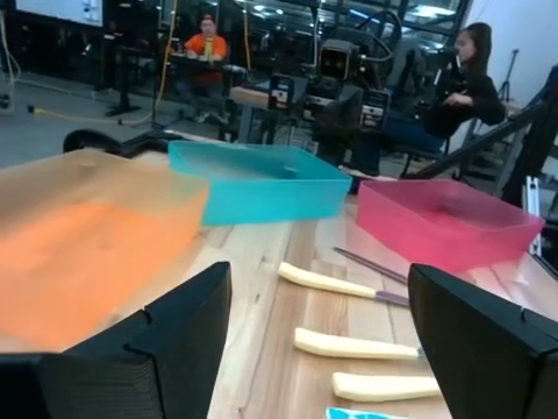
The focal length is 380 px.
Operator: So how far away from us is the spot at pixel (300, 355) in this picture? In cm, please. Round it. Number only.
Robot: 32
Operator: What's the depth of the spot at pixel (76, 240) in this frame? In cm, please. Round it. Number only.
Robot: 41
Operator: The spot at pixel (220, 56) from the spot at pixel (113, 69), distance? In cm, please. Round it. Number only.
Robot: 142
